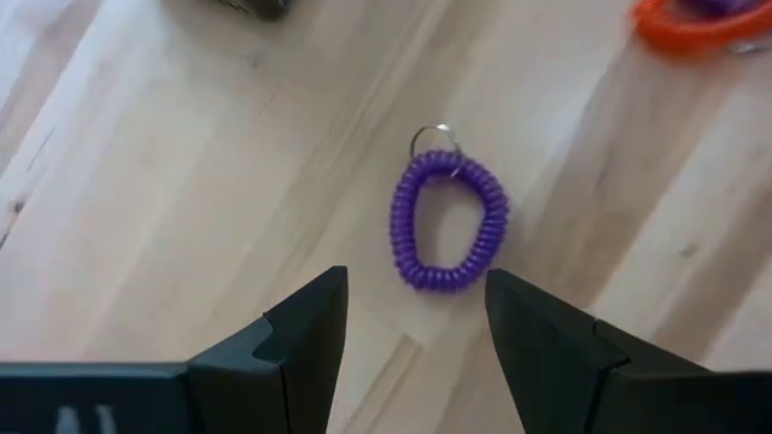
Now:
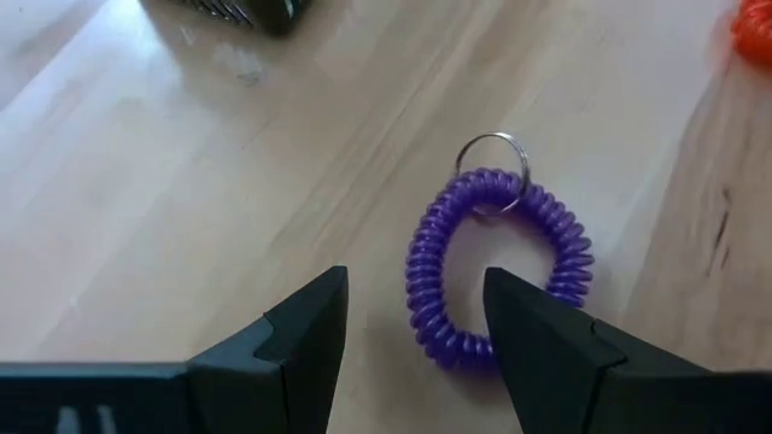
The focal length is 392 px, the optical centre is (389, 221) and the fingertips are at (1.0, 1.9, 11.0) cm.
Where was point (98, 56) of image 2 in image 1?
[122, 38]
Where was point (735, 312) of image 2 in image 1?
[604, 233]
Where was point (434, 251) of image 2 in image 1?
[406, 217]
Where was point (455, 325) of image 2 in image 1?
[423, 263]
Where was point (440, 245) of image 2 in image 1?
[409, 212]
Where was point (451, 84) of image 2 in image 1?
[413, 68]
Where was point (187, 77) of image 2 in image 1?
[201, 59]
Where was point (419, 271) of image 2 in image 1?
[398, 233]
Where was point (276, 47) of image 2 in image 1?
[272, 30]
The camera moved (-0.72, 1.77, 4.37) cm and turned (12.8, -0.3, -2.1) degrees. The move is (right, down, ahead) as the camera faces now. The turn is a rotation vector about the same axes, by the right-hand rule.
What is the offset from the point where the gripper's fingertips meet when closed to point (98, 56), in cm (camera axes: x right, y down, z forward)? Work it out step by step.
Same point in image 1: (122, 38)
Lens distortion: small
With the camera's turn undone = (122, 38) rotated by (-12.8, 0.3, 2.1) degrees = (150, 128)
Parallax in y = 128 - 56 = 72 px
Pixels from centre = 128 - 221 = -93 px
Depth = (focal length × move down - pixels from centre × move ahead) / parallax = (392 × 1.77 - (-93) × 4.37) / 72 = (693.84 - (-406.41)) / 72 = 1100.25 / 72 = 15.3 cm
Right of the camera ≈ -11.5 cm
Down from the camera ≈ -6.5 cm
Offset = (right, down, depth) - fingertips = (-11.5, -6.5, 15.3) - (1.0, 1.9, 11.0) = (-12.5, -8.4, 4.3) cm
Would closing now pinch that exact spot? no
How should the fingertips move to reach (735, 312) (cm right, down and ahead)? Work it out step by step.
Same point in image 1: (604, 233)
Lens distortion: small
With the camera's turn undone = (604, 233) rotated by (-12.8, 0.3, 2.1) degrees = (612, 331)
Parallax in x = 612 - 735 = -123 px
Pixels from centre = 612 - 389 = 223 px
Depth = (focal length × move right - pixels from centre × move ahead) / parallax = (392 × (-0.72) - 223 × 4.37) / (-123) = (-282.24 - 974.51) / (-123) = -1256.75 / (-123) = 10.2 cm
Right of the camera = (x - centre x) × depth / focal length = (735 - 389) × 10.2 / 392 = 9.0 cm
Down from the camera = (y - centre y) × depth / focal length = (312 - 221) × 10.2 / 392 = 2.4 cm
Offset = (right, down, depth) - fingertips = (9.0, 2.4, 10.2) - (1.0, 1.9, 11.0) = (8.0, 0.5, -0.8) cm
Would closing now pinch that exact spot? no
